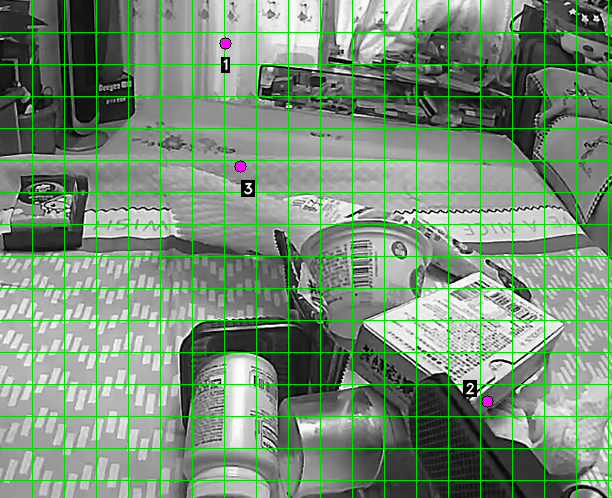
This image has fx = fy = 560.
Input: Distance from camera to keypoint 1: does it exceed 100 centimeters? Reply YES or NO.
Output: YES
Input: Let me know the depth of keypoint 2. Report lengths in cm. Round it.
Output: 27 centimeters
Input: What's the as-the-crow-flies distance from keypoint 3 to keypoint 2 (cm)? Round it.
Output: 40 centimeters
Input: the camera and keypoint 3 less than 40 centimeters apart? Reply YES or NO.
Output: NO
